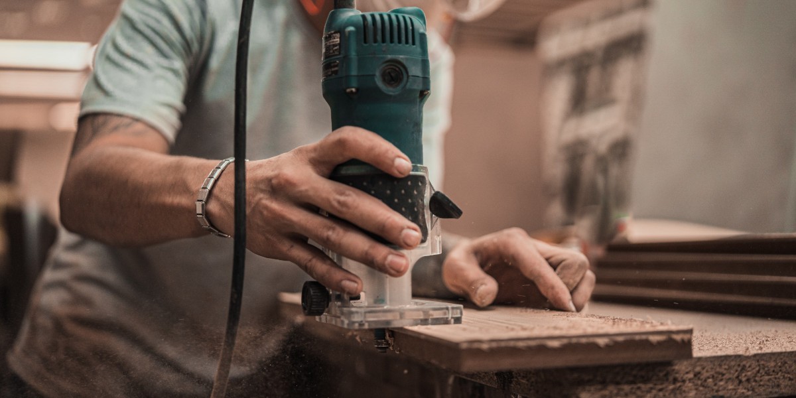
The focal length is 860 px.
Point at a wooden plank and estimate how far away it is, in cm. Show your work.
Pixel: (532, 338)
Edges: (280, 297), (688, 341)
Apparent span = √((688 - 280)² + (341 - 297)²) = 410 px
Real span ≈ 24.4 cm
Distance = focal length × real span / apparent span = 860 × 24.4 / 410 = 51.2 cm
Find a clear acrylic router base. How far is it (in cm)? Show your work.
Pixel: (391, 315)
Edges: (315, 317), (463, 310)
Apparent span = √((463 - 315)² + (317 - 310)²) = 148 px
Real span ≈ 9.6 cm
Distance = focal length × real span / apparent span = 860 × 9.6 / 148 = 55.8 cm
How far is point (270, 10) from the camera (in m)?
0.805
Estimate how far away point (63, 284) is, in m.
0.782
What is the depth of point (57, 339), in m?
0.755
